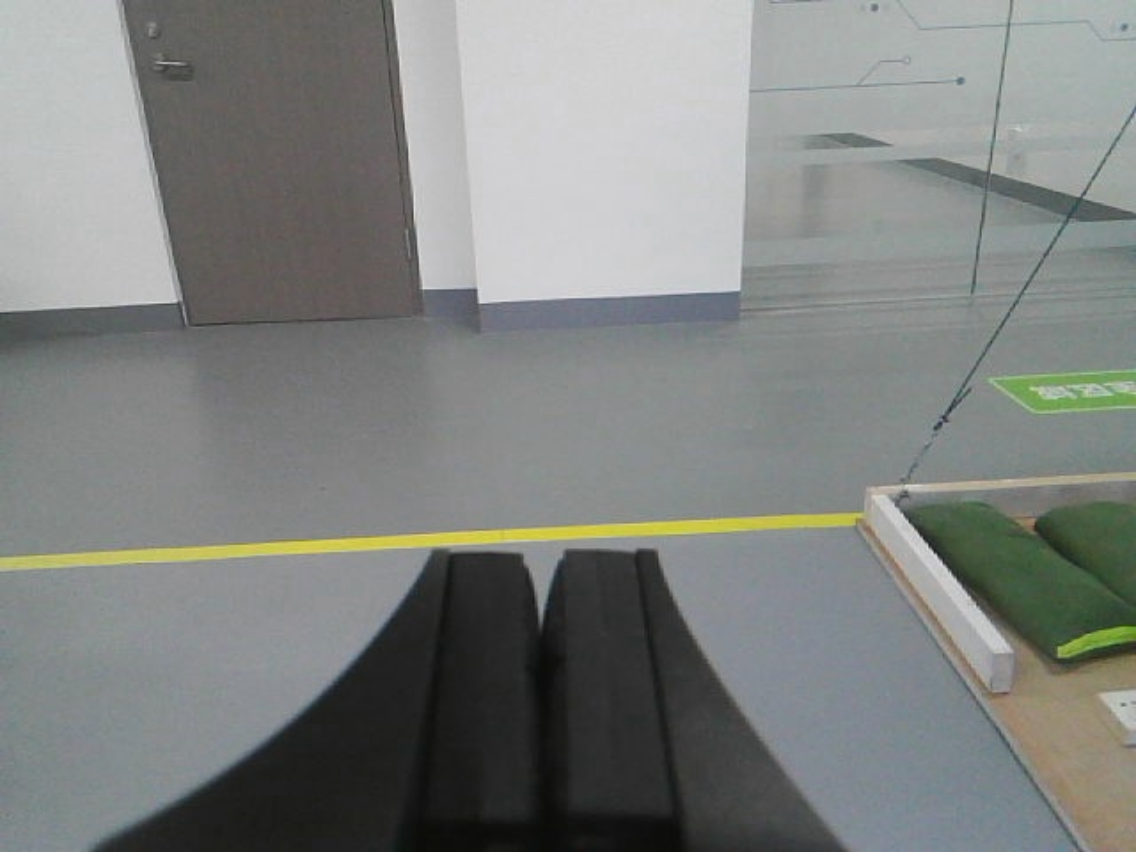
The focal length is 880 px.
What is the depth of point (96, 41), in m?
3.02
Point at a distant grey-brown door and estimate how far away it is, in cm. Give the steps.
Position in the image: (277, 158)
Edges: (157, 169), (406, 144)
Apparent size = √((406 - 157)² + (169 - 144)²) = 250 px
Physical size ≈ 89.6 cm
Depth = focal length × physical size / apparent size = 880 × 89.6 / 250 = 315.4 cm
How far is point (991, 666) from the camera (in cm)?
133.5
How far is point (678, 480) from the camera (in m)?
2.06
